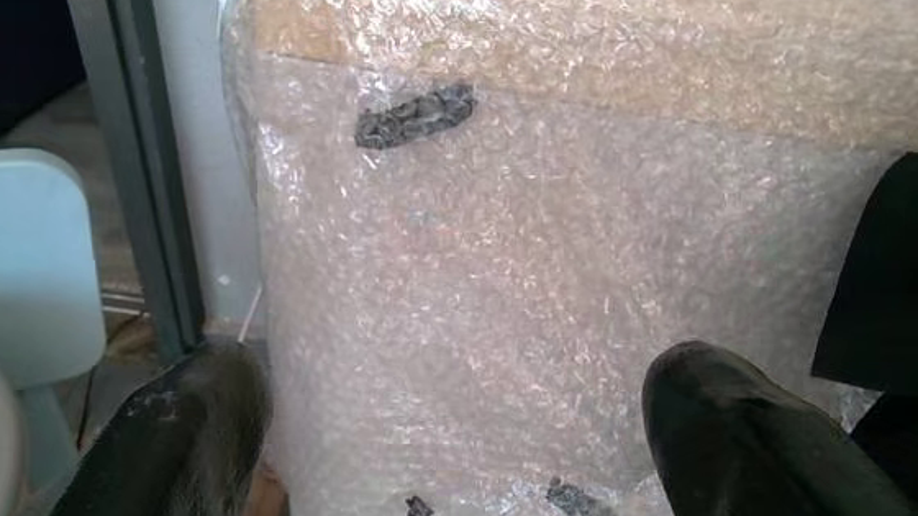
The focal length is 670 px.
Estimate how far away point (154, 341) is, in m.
1.083
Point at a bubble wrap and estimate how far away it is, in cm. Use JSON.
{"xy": [481, 282], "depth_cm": 30.8}
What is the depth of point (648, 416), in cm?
10.4
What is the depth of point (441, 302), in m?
0.317
